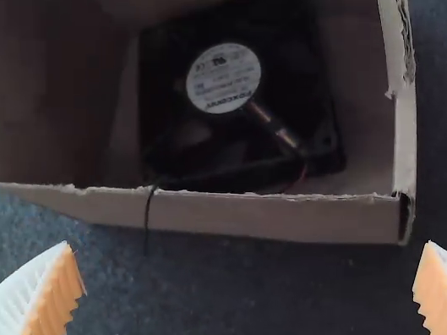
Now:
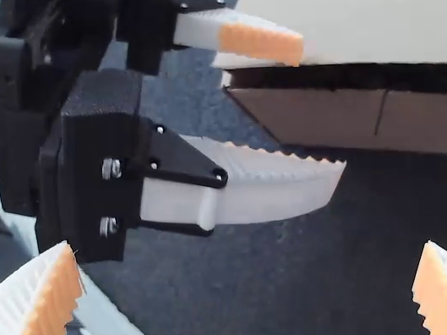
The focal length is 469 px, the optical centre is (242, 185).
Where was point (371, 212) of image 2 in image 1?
[195, 317]
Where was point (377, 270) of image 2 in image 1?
out of view
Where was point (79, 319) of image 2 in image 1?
out of view
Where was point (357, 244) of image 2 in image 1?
out of view
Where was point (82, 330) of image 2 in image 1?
out of view
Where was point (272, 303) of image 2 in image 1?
out of view
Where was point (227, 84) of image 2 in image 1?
out of view
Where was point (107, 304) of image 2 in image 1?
out of view
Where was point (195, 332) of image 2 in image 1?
out of view
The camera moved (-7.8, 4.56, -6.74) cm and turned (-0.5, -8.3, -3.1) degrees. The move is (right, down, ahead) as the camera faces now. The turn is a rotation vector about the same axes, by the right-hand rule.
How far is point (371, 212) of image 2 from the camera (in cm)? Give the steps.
Match in image 1: (195, 317)
Lens distortion: too large to triangulate
Depth by eye ≈ 29.2 cm
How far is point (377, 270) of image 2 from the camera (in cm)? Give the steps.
Match in image 1: out of view, so can't triangulate
Depth by eye ≈ 27.9 cm
